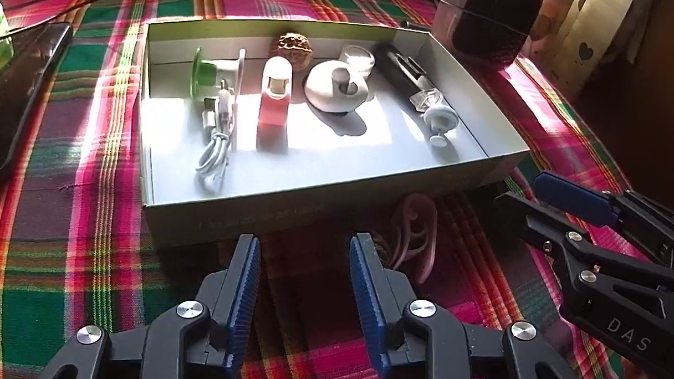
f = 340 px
(1) Which way, left or right, should the white round gadget be dragged across the image to reach the green-and-white hook?
(A) right
(B) left
Solution: B
(2) depth relative to the camera, the shallow grey box near x=304, y=206 vs the white round gadget: farther or closer?
(A) closer
(B) farther
Solution: A
(3) Picture-wise, does getting the shallow grey box near x=304, y=206 to the walnut require moving it down or up?
(A) down
(B) up
Solution: B
(4) Relative to the photo, should the pink bottle be pushed down or up so it arrives at the walnut?
(A) down
(B) up
Solution: B
(5) In the robot's view, is the white round gadget wider than 0.1 meters?
(A) No
(B) Yes
Solution: A
